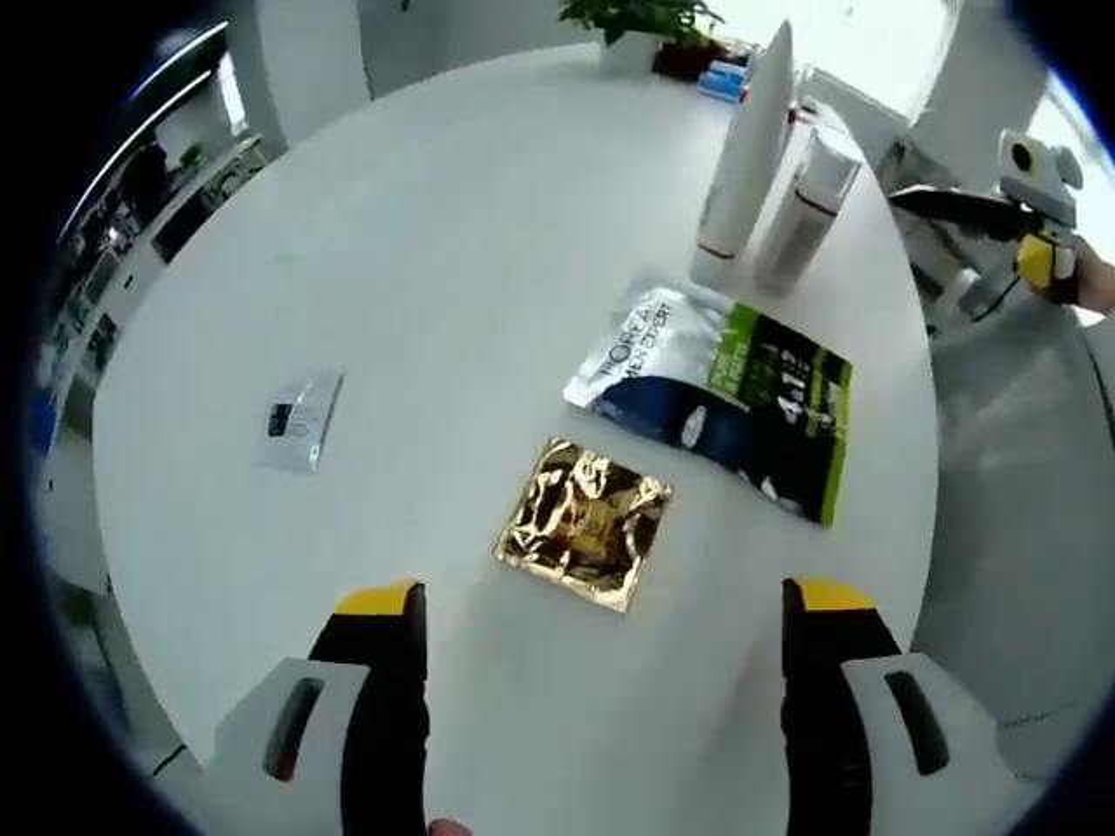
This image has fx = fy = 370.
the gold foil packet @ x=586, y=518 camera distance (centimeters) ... 16.2
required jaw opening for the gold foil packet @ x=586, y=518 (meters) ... 0.062
